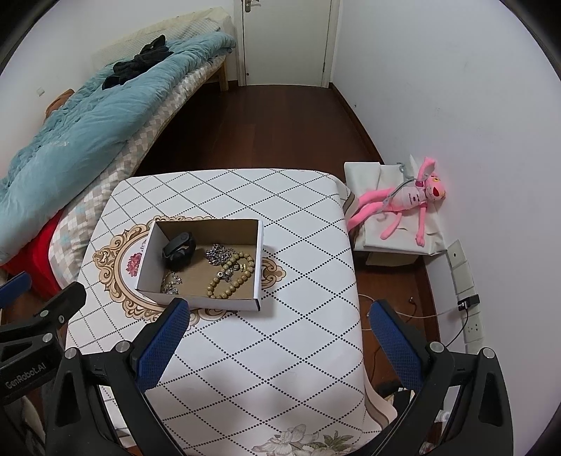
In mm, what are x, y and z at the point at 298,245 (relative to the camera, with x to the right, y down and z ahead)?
(33, 12, 365)

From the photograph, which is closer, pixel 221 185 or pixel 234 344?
pixel 234 344

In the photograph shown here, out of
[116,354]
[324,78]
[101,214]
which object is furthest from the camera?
[324,78]

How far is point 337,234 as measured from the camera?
37.7 centimetres

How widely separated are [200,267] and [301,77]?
2.174 metres

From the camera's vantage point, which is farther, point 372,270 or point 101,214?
point 372,270

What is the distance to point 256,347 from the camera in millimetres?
278

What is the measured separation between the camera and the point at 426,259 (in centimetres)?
71.4

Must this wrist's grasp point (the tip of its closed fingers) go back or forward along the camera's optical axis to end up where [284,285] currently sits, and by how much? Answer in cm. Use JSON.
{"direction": "forward", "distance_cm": 19.8}

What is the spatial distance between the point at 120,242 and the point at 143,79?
2.567 feet

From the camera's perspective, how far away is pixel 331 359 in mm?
269

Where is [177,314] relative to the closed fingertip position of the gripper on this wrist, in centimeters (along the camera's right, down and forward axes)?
(-5.0, 0.0, -3.9)

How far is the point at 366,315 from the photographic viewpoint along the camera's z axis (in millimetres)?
703

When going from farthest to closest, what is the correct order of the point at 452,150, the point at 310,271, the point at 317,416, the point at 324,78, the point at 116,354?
the point at 324,78 > the point at 452,150 > the point at 310,271 > the point at 317,416 > the point at 116,354

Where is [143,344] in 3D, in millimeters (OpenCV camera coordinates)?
(-52, 41, 64)

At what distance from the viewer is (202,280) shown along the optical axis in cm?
32.6

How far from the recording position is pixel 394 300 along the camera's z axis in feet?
2.414

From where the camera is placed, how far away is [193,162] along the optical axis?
1.120 metres

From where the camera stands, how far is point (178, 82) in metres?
0.787

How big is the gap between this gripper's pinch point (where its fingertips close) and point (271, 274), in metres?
0.209

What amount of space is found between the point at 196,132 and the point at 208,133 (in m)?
0.109

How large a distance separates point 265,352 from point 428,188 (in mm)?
684

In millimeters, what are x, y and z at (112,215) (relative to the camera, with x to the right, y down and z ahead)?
(-386, -52, 390)

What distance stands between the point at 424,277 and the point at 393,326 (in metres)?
0.844

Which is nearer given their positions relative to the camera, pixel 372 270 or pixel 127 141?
pixel 127 141

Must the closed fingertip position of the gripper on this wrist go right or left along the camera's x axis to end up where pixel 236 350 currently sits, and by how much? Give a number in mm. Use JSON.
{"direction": "left", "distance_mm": 61}

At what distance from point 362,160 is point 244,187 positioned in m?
1.009
